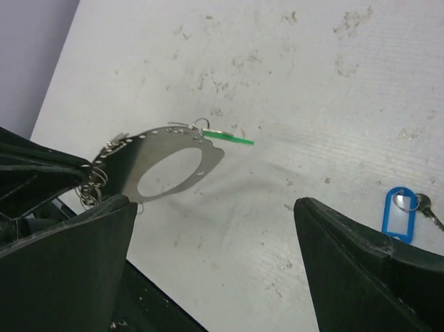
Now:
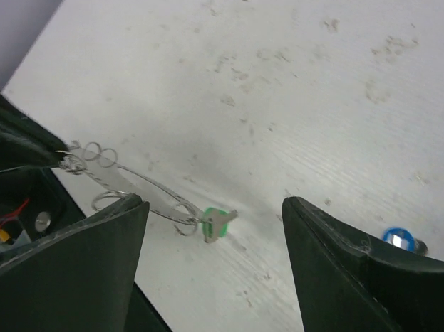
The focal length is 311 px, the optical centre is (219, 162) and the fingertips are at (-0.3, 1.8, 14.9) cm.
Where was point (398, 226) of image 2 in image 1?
[398, 186]
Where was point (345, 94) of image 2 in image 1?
[318, 77]
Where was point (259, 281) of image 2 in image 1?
[283, 271]
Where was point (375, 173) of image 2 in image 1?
[364, 141]
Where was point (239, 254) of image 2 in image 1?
[258, 250]
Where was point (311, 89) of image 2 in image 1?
[286, 81]
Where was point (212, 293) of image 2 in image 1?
[243, 292]
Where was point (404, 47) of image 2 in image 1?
[360, 18]
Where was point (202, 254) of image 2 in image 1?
[227, 259]
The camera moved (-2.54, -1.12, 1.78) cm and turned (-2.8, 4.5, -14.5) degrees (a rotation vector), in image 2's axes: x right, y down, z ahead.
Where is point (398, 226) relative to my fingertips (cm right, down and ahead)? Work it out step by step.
In image 1: (398, 186)
Lens distortion: small
Without the rotation = (398, 186) rotated by (2.8, -4.5, 14.5) degrees = (357, 209)
Parallax in x = 357 − 398 = -41 px
Pixels from centre = 357 − 219 = 138 px
Depth = (focal length × move right − pixels from centre × move ahead) / parallax = (311 × (-2.54) − 138 × 1.78) / (-41) = (-789.94 − 245.64) / (-41) = -1035.58 / (-41) = 25.3 cm
Right of the camera ≈ 14.7 cm
Down from the camera ≈ 5.4 cm
From the fingertips = (right, down, depth) − fingertips = (14.7, 5.4, 25.3) − (-0.3, 1.8, 14.9) = (15.0, 3.6, 10.4) cm
If I closed now, would that point be between the fingertips? no
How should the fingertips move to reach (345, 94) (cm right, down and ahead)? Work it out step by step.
In image 1: (318, 77)
Lens distortion: small
Without the rotation = (318, 77) rotated by (2.8, -4.5, 14.5) degrees = (313, 87)
Parallax in x = 313 − 345 = -32 px
Pixels from centre = 313 − 219 = 94 px
Depth = (focal length × move right − pixels from centre × move ahead) / parallax = (311 × (-2.54) − 94 × 1.78) / (-32) = (-789.94 − 167.32) / (-32) = -957.26 / (-32) = 29.9 cm
Right of the camera = (x − centre x) × depth / focal length = (345 − 219) × 29.9 / 311 = 12.1 cm
Down from the camera = (y − centre y) × depth / focal length = (94 − 162) × 29.9 / 311 = -6.5 cm
From the fingertips = (right, down, depth) − fingertips = (12.1, -6.5, 29.9) − (-0.3, 1.8, 14.9) = (12.4, -8.3, 15.0) cm
If I closed now, would that point be between the fingertips? no
